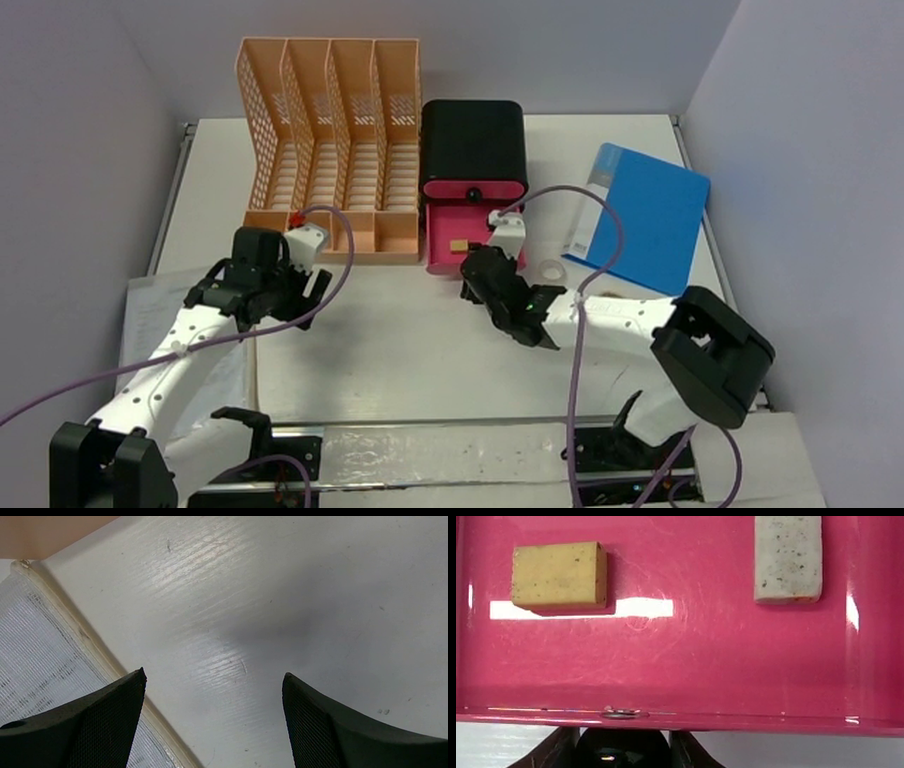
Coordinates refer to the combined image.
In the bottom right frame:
Would the yellow eraser at (559, 575) go between two walls 4 centimetres apart?
Yes
what is distance of the yellow eraser at (559, 575) to the camera
~14.7 centimetres
Looking at this picture, how long is the yellow eraser at (559, 575)?
~3.4 centimetres
